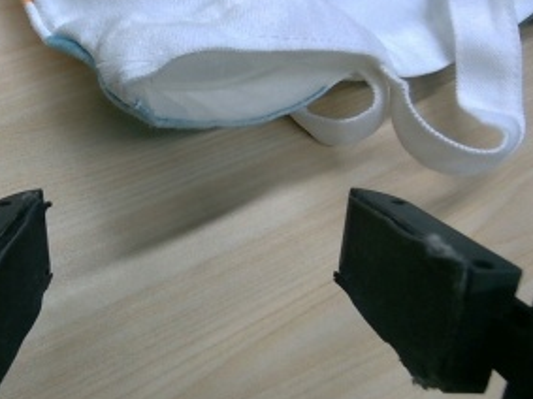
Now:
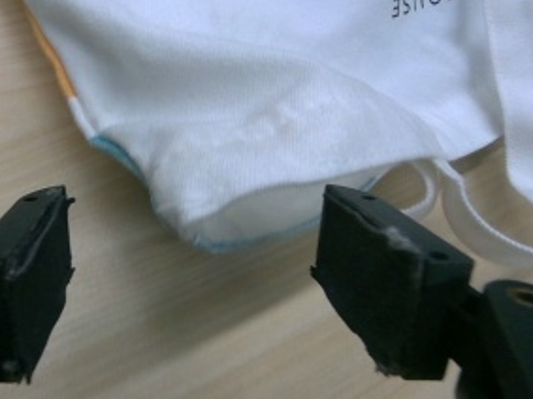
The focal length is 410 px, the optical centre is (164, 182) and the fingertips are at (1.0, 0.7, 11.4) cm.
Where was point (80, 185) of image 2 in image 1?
[42, 100]
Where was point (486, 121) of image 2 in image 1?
[439, 49]
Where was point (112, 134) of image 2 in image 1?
[65, 29]
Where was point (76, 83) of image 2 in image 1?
out of view
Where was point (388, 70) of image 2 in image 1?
out of view
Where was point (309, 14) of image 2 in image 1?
out of view
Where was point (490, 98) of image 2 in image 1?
[444, 29]
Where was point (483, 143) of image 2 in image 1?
[434, 68]
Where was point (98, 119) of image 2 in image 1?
[54, 20]
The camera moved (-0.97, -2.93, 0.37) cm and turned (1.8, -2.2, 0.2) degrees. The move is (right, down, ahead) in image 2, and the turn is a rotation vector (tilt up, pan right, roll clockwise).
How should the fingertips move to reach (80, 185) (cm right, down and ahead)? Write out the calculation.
In image 1: (42, 100)
Lens distortion: small
Corrected for the turn = (42, 100) rotated by (-1.8, 2.2, -0.2) degrees = (59, 114)
Parallax in y = 114 − 185 = -71 px
Pixels from centre = 114 − 182 = -68 px
Depth = (focal length × move down − pixels from centre × move ahead) / parallax = (410 × (-2.93) − (-68) × 0.37) / (-71) = (-1201.3 − (-25.16)) / (-71) = -1176.14 / (-71) = 16.6 cm
Right of the camera = (x − centre x) × depth / focal length = (80 − 164) × 16.6 / 410 = -3.4 cm
Down from the camera = (y − centre y) × depth / focal length = (185 − 182) × 16.6 / 410 = 0.1 cm
From the fingertips = (right, down, depth) − fingertips = (-3.4, 0.1, 16.6) − (1.0, 0.7, 11.4) = (-4.4, -0.6, 5.2) cm
Between the fingers? no
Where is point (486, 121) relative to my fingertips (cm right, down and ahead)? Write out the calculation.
In image 1: (439, 49)
Lens distortion: small
Corrected for the turn = (439, 49) rotated by (-1.8, 2.2, -0.2) degrees = (459, 59)
Parallax in y = 59 − 121 = -62 px
Pixels from centre = 59 − 182 = -123 px
Depth = (focal length × move down − pixels from centre × move ahead) / parallax = (410 × (-2.93) − (-123) × 0.37) / (-62) = (-1201.3 − (-45.51)) / (-62) = -1155.79 / (-62) = 18.6 cm
Right of the camera ≈ 14.8 cm
Down from the camera ≈ -2.8 cm
From the fingertips = (right, down, depth) − fingertips = (14.8, -2.8, 18.6) − (1.0, 0.7, 11.4) = (13.8, -3.5, 7.2) cm
Between the fingers? no
